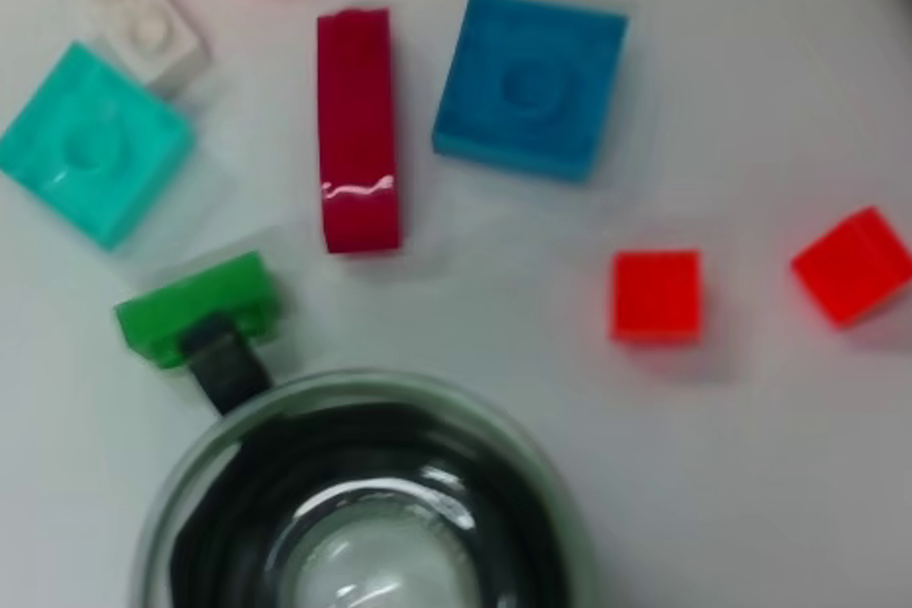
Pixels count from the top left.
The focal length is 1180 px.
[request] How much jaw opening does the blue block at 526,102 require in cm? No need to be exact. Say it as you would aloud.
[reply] three centimetres
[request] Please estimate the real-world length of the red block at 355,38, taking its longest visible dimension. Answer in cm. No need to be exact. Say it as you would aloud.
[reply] five centimetres
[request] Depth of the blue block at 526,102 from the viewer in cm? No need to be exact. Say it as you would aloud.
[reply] twenty-four centimetres
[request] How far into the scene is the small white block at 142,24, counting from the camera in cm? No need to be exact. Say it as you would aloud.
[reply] twenty-six centimetres
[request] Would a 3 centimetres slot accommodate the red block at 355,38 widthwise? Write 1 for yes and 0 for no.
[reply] 1
